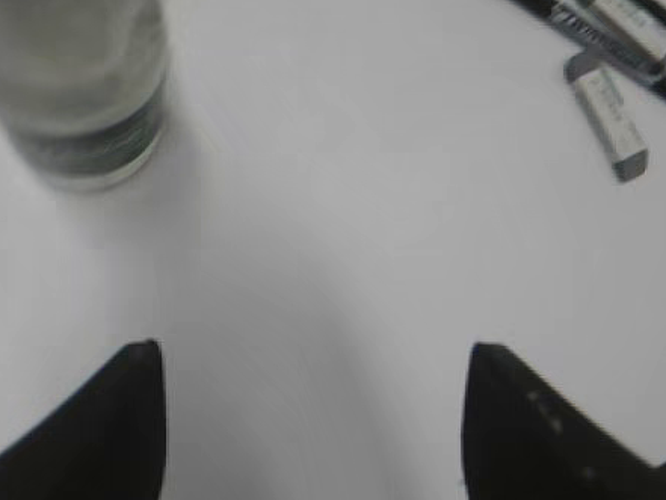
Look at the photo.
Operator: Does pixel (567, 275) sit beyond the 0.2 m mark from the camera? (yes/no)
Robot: yes
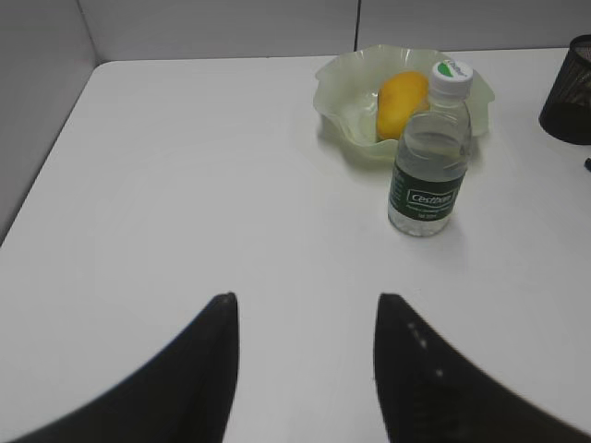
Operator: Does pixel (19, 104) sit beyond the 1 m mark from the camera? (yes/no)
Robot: no
